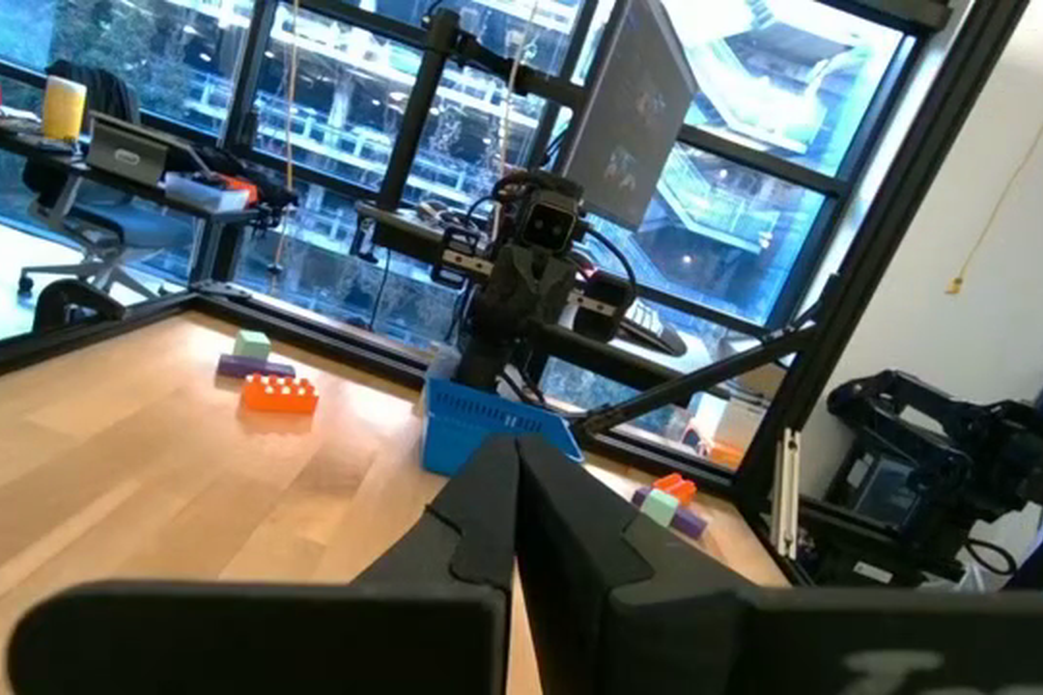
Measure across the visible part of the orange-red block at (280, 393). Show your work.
Actual size ≈ 6.7 cm
Endpoints: (244, 391), (317, 397)
Apparent size = √((317 - 244)² + (397 - 391)²) = 73 px
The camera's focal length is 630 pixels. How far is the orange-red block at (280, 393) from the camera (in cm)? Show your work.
Depth = focal length × actual size / apparent size = 630 × 6.7 / 73 = 57.8 cm
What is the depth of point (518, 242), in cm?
62.9
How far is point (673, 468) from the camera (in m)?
0.77
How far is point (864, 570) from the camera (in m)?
0.78
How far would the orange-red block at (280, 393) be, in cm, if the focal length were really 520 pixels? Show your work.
Depth = focal length × actual size / apparent size = 520 × 6.7 / 73 = 47.7 cm
